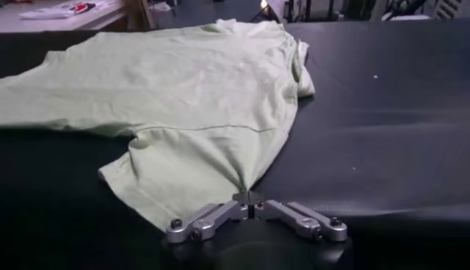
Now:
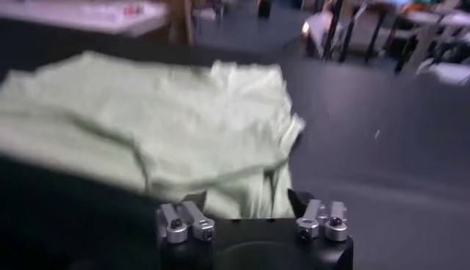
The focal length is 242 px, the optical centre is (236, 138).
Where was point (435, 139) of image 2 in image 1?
[428, 71]
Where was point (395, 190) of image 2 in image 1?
[407, 122]
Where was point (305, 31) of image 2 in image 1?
[263, 6]
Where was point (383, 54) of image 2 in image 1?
[342, 18]
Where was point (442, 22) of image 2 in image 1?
out of view
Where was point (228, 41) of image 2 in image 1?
hidden
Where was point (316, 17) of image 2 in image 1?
out of view
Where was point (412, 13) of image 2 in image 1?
out of view
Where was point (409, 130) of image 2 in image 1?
[401, 68]
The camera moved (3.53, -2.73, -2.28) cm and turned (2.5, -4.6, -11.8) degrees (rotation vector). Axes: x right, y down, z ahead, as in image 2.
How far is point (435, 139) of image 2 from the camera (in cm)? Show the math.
Same point in image 1: (428, 71)
Lens distortion: small
With the camera's turn undone = (428, 71) rotated by (-2.5, 4.6, 11.8) degrees = (470, 123)
Parallax in x = 470 − 435 = 35 px
Pixels from centre = 470 − 236 = 234 px
Depth = (focal length × move right − pixels from centre × move ahead) / parallax = (242 × 3.53 − 234 × (-2.28)) / 35 = (854.26 − (-533.52)) / 35 = 1387.78 / 35 = 39.7 cm
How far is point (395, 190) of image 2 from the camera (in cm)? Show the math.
Same point in image 1: (407, 122)
Lens distortion: small
With the camera's turn undone = (407, 122) rotated by (-2.5, 4.6, 11.8) degrees = (437, 171)
Parallax in x = 437 − 395 = 42 px
Pixels from centre = 437 − 236 = 201 px
Depth = (focal length × move right − pixels from centre × move ahead) / parallax = (242 × 3.53 − 201 × (-2.28)) / 42 = (854.26 − (-458.28)) / 42 = 1312.54 / 42 = 31.3 cm
